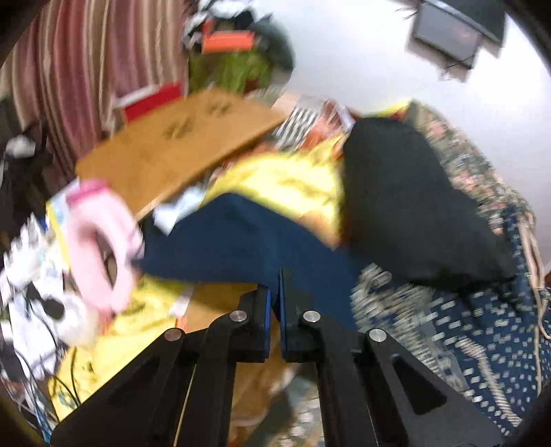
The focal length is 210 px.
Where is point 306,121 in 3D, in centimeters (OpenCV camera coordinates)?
(11.0, -36.7, 70.8)

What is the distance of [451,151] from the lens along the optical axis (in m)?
0.375

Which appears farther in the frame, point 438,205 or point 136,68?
point 136,68

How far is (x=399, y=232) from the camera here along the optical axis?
0.185 meters

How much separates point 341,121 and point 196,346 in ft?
2.709

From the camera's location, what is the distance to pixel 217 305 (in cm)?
16.2

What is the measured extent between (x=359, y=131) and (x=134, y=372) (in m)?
0.312

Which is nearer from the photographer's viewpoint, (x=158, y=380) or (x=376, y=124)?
(x=158, y=380)

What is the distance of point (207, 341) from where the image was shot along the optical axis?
0.061 m

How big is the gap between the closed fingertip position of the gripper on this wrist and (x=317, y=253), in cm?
6.4

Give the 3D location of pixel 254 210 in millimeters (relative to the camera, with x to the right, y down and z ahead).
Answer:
(-18, -9, 172)

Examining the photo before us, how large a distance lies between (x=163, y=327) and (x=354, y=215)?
8.66 inches

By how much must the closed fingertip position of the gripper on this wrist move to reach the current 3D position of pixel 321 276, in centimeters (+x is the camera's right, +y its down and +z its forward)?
(3.9, 1.3, 4.6)

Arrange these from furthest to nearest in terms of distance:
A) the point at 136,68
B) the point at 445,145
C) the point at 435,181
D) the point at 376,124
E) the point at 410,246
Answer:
the point at 136,68, the point at 445,145, the point at 376,124, the point at 435,181, the point at 410,246

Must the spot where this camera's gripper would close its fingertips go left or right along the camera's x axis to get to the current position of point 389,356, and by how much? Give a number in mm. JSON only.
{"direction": "right", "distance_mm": 38}

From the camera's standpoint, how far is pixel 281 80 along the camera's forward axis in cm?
128.8

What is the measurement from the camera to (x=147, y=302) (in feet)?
0.527

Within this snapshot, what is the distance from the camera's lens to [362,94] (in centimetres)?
108.6

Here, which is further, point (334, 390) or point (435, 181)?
point (435, 181)

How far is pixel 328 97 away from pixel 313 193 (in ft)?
4.288

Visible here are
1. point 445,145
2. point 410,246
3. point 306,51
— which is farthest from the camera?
point 306,51

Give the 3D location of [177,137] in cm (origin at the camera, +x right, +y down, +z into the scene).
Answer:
(-21.2, -18.0, 39.3)

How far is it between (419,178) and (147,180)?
0.410 m

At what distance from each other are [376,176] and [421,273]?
0.386 feet

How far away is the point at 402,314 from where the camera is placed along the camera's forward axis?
17.1cm

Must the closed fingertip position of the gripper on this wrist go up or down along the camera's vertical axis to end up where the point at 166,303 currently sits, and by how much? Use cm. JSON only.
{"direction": "down", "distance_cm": 3.7}

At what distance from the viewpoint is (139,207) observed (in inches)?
11.15
